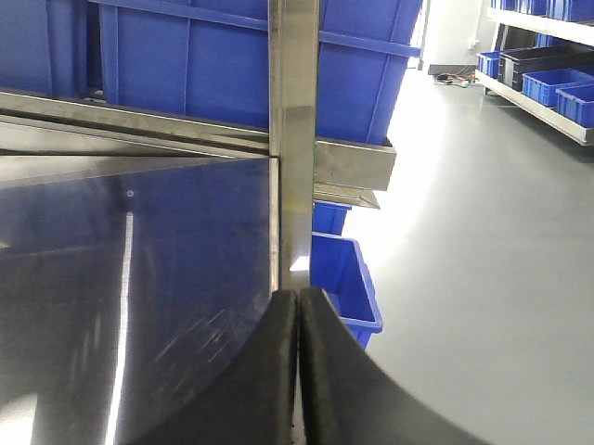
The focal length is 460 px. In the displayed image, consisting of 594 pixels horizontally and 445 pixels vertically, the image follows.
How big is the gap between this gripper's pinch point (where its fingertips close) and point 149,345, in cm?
23.3

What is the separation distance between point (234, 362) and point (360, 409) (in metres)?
0.024

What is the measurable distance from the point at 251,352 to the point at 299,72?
552mm

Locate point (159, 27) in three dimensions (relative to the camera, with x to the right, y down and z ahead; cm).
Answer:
(-19.8, -26.1, 66.4)

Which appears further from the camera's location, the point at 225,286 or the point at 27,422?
the point at 225,286

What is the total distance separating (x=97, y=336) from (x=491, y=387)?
1236 mm

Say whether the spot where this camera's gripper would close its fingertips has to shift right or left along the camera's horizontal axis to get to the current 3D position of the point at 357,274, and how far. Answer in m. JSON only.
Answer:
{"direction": "right", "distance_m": 0.154}

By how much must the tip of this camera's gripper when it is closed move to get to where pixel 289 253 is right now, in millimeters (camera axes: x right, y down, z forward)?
(-12, 39, 575)

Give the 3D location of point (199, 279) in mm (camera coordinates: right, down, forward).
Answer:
(-83, 61, 390)

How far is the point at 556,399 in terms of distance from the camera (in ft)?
4.093

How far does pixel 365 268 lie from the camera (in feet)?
3.821

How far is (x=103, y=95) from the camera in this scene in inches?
28.17

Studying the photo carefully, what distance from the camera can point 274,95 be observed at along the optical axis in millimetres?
615

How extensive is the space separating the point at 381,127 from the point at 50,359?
576 mm

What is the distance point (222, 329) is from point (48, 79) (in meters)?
0.558

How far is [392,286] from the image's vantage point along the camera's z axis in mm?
1682

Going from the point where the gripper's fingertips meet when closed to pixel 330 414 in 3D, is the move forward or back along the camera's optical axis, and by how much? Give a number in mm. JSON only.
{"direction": "back", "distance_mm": 56}

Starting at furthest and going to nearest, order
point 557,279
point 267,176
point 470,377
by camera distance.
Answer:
point 557,279
point 470,377
point 267,176

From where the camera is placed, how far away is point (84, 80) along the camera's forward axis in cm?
72.0

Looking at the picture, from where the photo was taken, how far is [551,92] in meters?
3.024

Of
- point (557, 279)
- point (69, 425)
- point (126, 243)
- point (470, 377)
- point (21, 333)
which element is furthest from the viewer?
point (557, 279)

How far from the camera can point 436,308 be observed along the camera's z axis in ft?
5.169

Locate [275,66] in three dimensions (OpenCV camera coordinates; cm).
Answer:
(-2.8, -18.5, 59.8)

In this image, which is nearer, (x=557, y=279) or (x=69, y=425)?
(x=69, y=425)

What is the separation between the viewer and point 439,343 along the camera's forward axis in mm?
1427

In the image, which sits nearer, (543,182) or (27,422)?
(27,422)

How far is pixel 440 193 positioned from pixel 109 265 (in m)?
2.212
